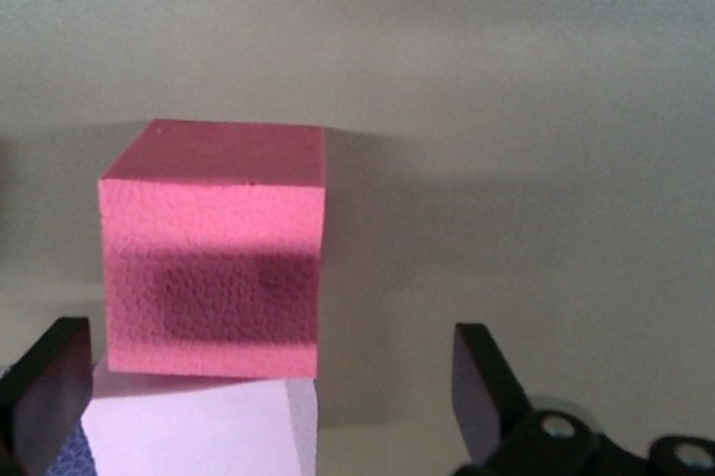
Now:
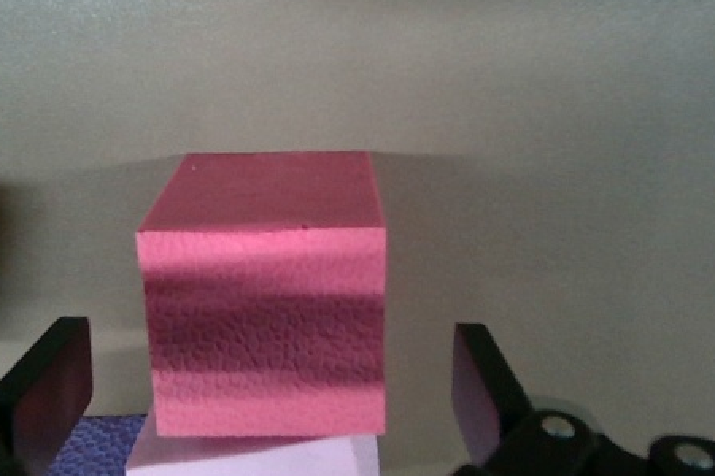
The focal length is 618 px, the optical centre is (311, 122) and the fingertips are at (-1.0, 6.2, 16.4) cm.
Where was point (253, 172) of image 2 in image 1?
[213, 137]
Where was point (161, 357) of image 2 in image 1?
[115, 296]
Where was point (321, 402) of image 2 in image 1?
[259, 346]
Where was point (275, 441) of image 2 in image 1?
[216, 381]
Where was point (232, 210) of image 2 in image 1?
[189, 166]
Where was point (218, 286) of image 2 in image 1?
[170, 232]
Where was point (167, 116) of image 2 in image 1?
[138, 83]
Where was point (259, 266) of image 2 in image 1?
[207, 216]
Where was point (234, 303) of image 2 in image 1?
[184, 249]
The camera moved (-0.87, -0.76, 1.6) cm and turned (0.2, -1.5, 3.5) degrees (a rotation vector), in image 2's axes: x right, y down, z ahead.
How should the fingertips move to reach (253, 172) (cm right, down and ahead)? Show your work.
Same point in image 1: (213, 137)
Lens distortion: small
With the camera's turn undone = (213, 137) rotated by (-0.2, 1.5, -3.5) degrees = (231, 145)
Shift in y = 145 - 172 = -27 px
Pixels from centre = 145 - 122 = 23 px
Depth = (focal length · move down - pixels from centre · move ahead) / shift = (618 · (-0.76) - 23 · 1.6) / (-27) = (-469.68 - 36.8) / (-27) = -506.48 / (-27) = 18.8 cm
Right of the camera = (x - centre x) · depth / focal length = (253 - 311) · 18.8 / 618 = -1.8 cm
Down from the camera = (y - centre y) · depth / focal length = (172 - 122) · 18.8 / 618 = 1.5 cm
Offset = (right, down, depth) - fingertips = (-1.8, 1.5, 18.8) - (-1.0, 6.2, 16.4) = (-0.8, -4.7, 2.4) cm
Between the fingers? no
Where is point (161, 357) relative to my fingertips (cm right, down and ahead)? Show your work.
Same point in image 1: (115, 296)
Lens distortion: small
With the camera's turn undone = (115, 296) rotated by (-0.2, 1.5, -3.5) degrees = (143, 308)
Shift in y = 308 - 357 = -49 px
Pixels from centre = 308 - 122 = 186 px
Depth = (focal length · move down - pixels from centre · move ahead) / shift = (618 · (-0.76) - 186 · 1.6) / (-49) = (-469.68 - 297.6) / (-49) = -767.28 / (-49) = 15.7 cm
Right of the camera = (x - centre x) · depth / focal length = (161 - 311) · 15.7 / 618 = -3.8 cm
Down from the camera = (y - centre y) · depth / focal length = (357 - 122) · 15.7 / 618 = 6.0 cm
Offset = (right, down, depth) - fingertips = (-3.8, 6.0, 15.7) - (-1.0, 6.2, 16.4) = (-2.8, -0.2, -0.7) cm
Between the fingers? maybe
